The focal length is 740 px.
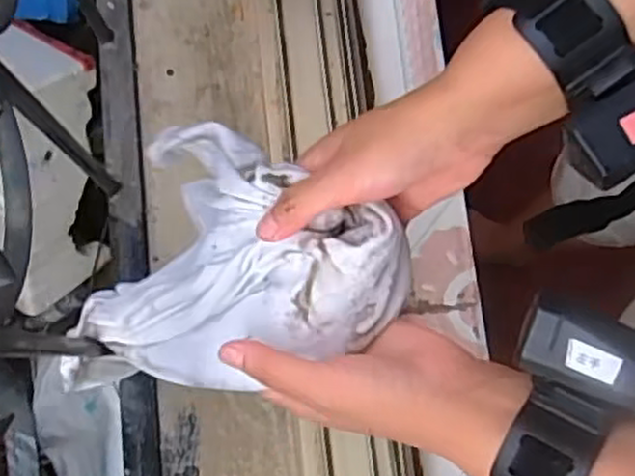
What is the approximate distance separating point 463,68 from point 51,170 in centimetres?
143.4

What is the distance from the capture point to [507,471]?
32.5cm

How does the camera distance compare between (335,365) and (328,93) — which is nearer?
(335,365)

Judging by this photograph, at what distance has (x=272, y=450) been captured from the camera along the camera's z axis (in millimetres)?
558

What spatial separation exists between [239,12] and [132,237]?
0.696 feet

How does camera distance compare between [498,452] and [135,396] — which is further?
[135,396]

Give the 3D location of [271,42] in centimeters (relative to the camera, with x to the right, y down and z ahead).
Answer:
(-3.7, -15.7, 58.6)

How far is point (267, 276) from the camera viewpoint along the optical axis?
39.5 cm

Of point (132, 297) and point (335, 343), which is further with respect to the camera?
point (132, 297)

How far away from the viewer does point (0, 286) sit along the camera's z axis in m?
0.30

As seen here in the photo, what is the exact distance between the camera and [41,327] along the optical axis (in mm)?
2020

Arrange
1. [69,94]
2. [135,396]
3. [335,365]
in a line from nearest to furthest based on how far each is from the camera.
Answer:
[335,365] < [135,396] < [69,94]

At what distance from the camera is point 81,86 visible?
1560 millimetres

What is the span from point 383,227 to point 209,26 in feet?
1.04

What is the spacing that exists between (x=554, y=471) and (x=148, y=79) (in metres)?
0.44

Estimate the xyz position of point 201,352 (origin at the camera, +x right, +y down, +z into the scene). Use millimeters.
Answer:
(-65, 64, 411)

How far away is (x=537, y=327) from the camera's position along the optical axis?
0.32 meters

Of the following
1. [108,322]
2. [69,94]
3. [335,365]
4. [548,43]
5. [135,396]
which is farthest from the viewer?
[69,94]

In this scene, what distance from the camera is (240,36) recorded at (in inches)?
23.96

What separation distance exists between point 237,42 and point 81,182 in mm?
1183

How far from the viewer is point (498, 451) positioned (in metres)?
0.33

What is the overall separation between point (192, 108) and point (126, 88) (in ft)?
0.18

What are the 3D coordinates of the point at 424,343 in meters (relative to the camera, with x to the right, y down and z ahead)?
(0.053, 0.052, 0.376)
